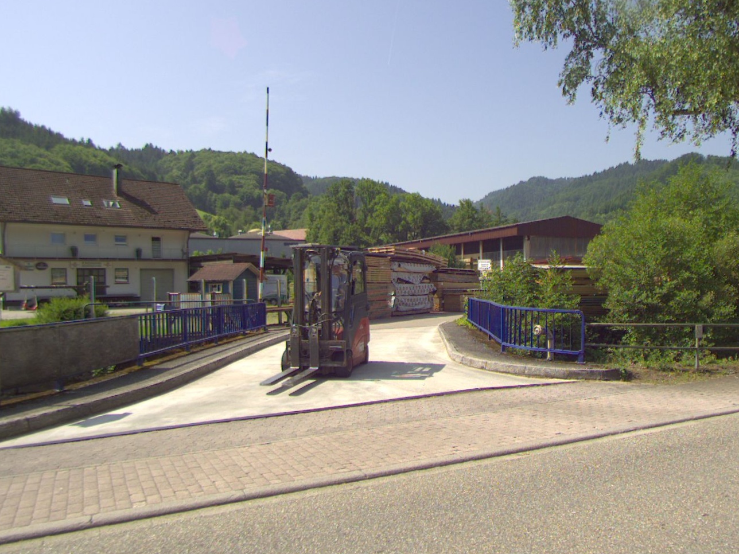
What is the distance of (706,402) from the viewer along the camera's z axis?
7.33 m

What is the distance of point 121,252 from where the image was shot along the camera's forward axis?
50134 millimetres

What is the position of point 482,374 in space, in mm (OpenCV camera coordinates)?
(1882, 1560, 9236)

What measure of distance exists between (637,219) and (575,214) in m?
52.6

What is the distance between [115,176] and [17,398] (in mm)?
41187

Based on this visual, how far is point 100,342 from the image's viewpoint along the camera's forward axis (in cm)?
915

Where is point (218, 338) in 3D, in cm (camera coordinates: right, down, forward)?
(-377, 148, 1454)

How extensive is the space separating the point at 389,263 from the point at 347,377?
20.1 metres

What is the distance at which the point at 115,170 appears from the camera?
5277cm

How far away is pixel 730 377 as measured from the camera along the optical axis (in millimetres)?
9000

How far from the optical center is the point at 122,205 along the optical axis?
5106cm

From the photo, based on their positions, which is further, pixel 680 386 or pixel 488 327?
pixel 488 327

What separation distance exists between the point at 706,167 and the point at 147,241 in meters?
43.9

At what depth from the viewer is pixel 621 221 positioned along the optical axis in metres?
23.3

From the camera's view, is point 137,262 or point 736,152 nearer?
point 736,152

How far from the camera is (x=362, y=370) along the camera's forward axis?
32.3 ft

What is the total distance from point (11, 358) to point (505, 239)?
69.4m

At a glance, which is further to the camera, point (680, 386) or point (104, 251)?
point (104, 251)

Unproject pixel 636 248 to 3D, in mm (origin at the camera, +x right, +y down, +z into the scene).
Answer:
(10777, -1100, 22003)

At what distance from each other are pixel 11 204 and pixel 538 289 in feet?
138

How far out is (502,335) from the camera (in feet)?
36.6

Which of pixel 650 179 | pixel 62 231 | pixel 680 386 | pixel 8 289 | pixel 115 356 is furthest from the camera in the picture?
pixel 62 231

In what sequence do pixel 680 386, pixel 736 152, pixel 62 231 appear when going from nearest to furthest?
pixel 680 386, pixel 736 152, pixel 62 231
